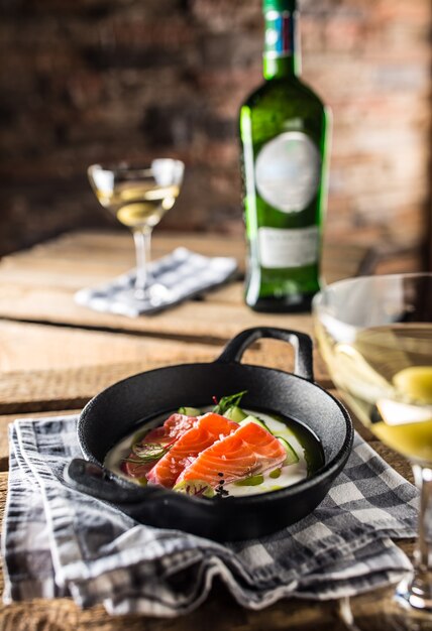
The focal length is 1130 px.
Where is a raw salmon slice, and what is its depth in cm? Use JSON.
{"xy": [236, 457], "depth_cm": 65.8}
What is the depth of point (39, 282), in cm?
121.8
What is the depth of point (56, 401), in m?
0.865
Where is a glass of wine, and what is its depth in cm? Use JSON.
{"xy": [139, 211], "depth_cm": 110.9}
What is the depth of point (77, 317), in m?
1.087
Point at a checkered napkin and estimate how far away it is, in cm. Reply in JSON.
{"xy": [167, 274], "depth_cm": 121.4}
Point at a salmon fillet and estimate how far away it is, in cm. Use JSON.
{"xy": [190, 448], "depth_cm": 67.2}
